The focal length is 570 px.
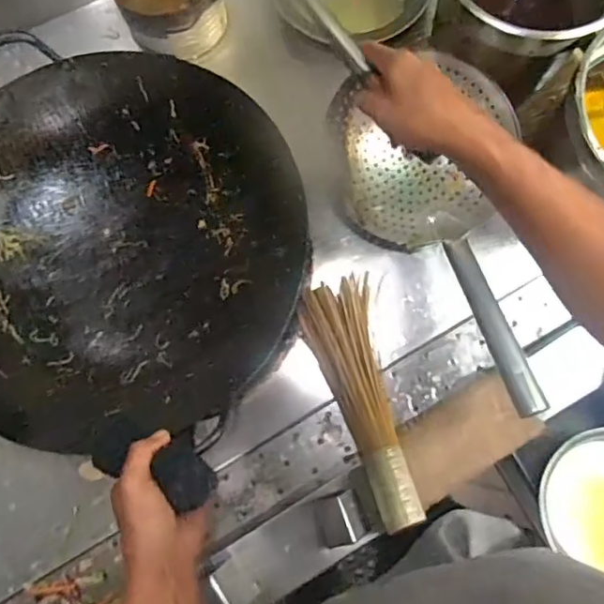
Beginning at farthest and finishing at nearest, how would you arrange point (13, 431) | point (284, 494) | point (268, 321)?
point (284, 494)
point (268, 321)
point (13, 431)

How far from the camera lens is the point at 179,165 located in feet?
2.365

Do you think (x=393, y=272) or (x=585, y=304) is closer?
(x=585, y=304)

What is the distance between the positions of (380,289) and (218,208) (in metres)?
0.242

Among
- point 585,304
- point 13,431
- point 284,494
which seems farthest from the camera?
point 284,494

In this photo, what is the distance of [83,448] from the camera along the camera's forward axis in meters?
0.602

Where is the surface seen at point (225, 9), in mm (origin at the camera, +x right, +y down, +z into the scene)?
(-115, -441, 822)

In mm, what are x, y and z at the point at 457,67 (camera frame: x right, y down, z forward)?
(205, -309, 717)

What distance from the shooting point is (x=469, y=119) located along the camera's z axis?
44.8cm

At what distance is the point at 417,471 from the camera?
0.712 meters

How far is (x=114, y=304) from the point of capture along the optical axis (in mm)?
718

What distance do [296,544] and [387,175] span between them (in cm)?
47.3

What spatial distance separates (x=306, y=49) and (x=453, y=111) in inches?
18.38

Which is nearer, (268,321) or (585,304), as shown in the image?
(585,304)

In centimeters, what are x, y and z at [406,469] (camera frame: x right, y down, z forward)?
(12.1, 18.7, 67.7)

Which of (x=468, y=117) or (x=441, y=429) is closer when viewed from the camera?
(x=468, y=117)

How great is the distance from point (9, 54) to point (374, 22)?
0.577m

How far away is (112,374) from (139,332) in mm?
58

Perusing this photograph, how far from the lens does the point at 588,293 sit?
428 millimetres

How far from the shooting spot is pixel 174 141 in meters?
0.715

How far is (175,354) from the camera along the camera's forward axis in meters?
0.678

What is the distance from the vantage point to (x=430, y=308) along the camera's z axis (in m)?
0.784

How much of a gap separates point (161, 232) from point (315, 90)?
34.7 cm
